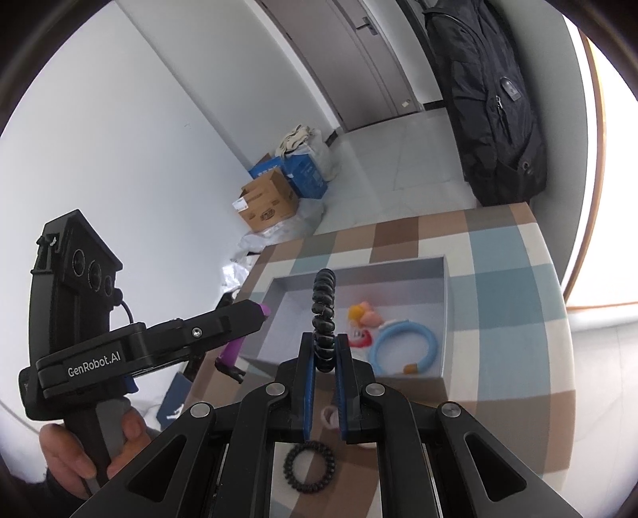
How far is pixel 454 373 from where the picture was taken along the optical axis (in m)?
0.167

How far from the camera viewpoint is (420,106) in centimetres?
178.2

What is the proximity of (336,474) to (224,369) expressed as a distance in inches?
5.02

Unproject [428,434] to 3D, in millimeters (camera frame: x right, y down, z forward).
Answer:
(32, 49, 61)

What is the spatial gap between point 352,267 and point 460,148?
0.431 m

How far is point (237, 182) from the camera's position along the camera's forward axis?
1.239 m

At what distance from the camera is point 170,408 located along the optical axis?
73.3 centimetres

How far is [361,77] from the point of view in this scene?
1.724m

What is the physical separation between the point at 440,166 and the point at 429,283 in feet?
3.946

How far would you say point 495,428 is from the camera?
0.394 feet

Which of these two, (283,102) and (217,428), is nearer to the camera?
(217,428)

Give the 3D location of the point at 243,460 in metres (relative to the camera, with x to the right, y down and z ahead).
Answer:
(-0.020, 0.045, 0.046)

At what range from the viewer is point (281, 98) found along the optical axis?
1.577 metres

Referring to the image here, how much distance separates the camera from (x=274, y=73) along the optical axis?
4.927ft

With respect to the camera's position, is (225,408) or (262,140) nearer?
(225,408)

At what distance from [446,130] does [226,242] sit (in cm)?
163.3

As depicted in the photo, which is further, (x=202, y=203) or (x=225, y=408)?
(x=202, y=203)
